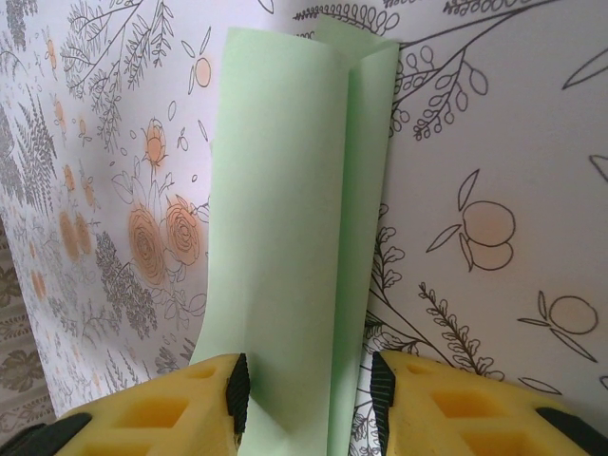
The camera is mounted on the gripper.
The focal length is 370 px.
[request] I'm trying to figure out if the spot at <158, 150> or the paper plane at <285, 190> is closer to the camera. Which?
[reply] the paper plane at <285, 190>
[request] Depth reading at the spot at <558, 390>?
[reply] 66 mm
[request] Need to know the nearer one: the spot at <177, 87> or the spot at <130, 180>.
[reply] the spot at <177, 87>
[request] Guess how far the spot at <403, 22> is from the lens.
[reply] 72 mm
